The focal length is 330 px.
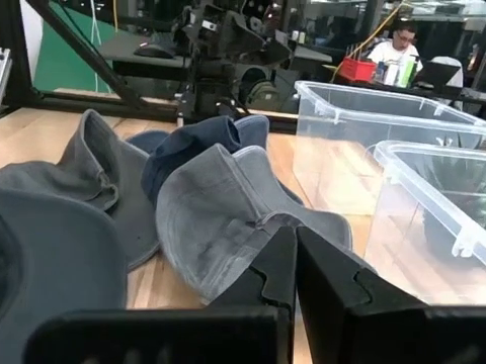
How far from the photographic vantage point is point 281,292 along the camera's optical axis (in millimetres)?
62

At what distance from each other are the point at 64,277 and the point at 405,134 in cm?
39.7

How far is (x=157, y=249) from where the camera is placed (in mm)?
335

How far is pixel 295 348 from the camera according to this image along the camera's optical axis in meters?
0.256

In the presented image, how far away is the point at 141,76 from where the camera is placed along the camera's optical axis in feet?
3.499

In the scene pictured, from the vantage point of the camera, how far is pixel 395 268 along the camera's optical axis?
11.05 inches

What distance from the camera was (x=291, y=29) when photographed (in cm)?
55.8

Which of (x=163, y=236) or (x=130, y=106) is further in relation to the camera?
(x=130, y=106)

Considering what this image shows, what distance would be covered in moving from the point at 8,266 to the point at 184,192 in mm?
147

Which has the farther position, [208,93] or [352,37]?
[352,37]

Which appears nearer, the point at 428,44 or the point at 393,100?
the point at 393,100

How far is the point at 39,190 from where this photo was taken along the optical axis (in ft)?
1.253

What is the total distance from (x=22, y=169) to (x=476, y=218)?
0.516 m

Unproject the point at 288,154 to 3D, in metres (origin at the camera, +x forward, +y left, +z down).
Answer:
(0.642, -0.090, -0.055)

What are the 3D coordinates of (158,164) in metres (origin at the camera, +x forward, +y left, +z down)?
(0.338, 0.084, -0.018)

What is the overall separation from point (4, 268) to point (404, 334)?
0.315m

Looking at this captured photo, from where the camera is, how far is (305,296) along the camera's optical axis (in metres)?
0.086
